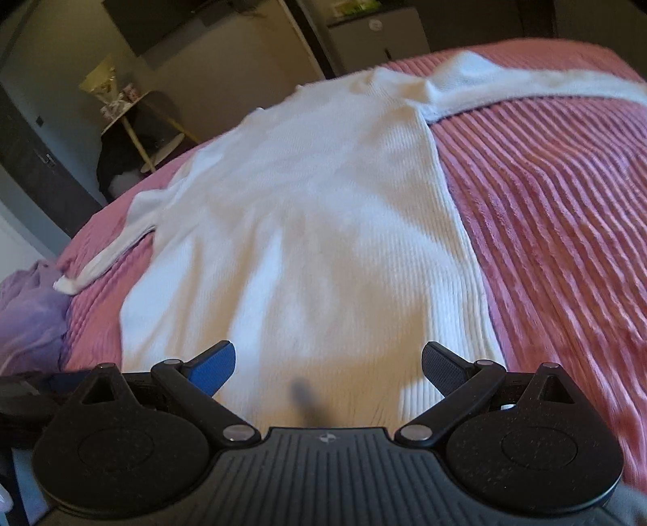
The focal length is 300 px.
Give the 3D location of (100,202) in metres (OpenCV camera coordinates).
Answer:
(-2.250, -0.745, 2.275)

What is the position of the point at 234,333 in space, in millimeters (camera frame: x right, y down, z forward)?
(-81, 48, 249)

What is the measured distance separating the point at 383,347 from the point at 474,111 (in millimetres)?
298

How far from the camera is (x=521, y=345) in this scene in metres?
0.163

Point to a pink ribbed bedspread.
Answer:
[558,210]

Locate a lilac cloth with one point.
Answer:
(28, 311)

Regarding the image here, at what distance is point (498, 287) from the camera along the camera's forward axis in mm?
190

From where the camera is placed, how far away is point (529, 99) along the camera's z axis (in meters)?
0.258

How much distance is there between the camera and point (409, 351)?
18.8 cm

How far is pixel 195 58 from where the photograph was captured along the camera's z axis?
53.93 inches

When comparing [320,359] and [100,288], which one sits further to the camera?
[100,288]

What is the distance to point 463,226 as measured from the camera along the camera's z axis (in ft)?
0.743

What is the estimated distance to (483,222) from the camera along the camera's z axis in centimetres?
21.8

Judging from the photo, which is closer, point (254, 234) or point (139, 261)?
point (254, 234)

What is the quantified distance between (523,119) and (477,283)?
218mm

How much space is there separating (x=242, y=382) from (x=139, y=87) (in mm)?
2240

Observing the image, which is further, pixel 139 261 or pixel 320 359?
pixel 139 261

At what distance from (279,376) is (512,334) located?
0.172 meters

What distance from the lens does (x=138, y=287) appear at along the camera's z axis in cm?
32.6
